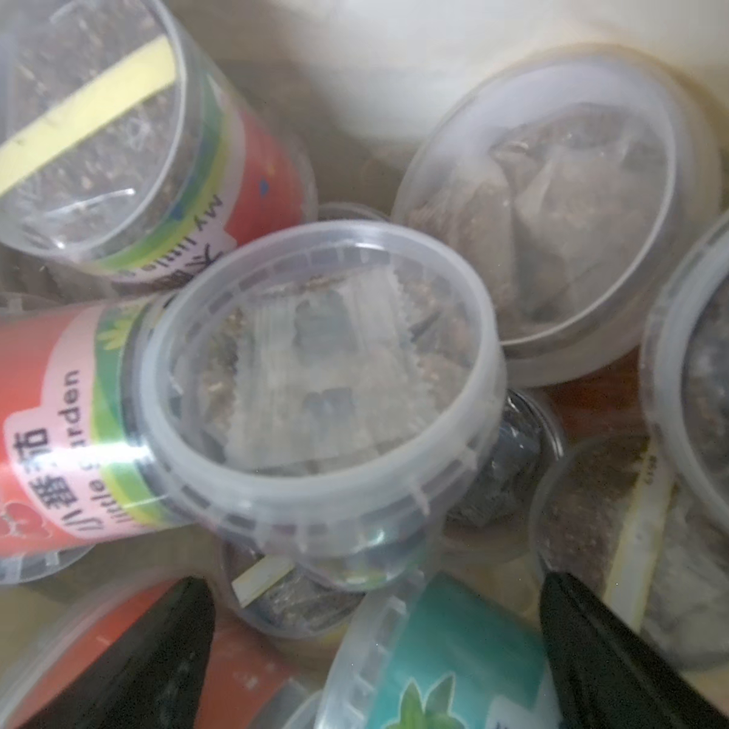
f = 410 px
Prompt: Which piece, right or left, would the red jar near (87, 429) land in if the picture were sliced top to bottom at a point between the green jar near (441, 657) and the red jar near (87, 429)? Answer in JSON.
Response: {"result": "left"}

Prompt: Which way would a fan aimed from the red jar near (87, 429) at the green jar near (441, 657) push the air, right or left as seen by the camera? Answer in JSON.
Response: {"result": "right"}

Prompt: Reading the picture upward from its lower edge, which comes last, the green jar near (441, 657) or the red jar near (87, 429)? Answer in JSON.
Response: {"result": "the red jar"}

